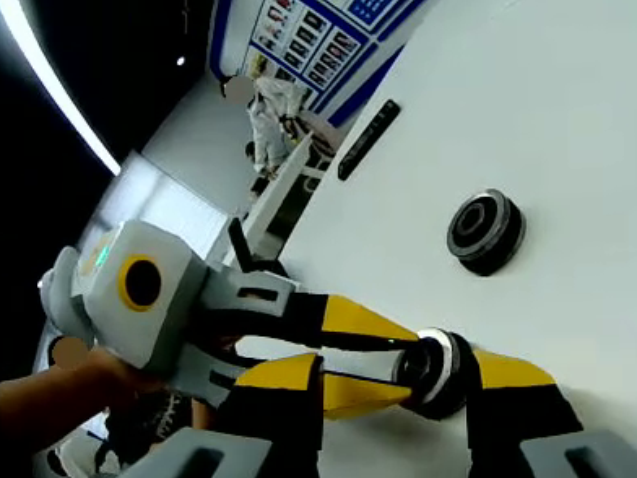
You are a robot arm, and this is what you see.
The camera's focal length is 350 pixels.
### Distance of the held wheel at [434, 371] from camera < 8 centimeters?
No

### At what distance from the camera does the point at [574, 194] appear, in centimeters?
That's 13.0 centimeters.

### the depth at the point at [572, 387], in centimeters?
Depth: 9.0 centimeters.

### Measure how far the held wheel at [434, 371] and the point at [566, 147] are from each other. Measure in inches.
Approximately 5.5 inches.

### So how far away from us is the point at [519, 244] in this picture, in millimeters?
Looks like 152 millimeters.

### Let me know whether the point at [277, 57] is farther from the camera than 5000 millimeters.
No

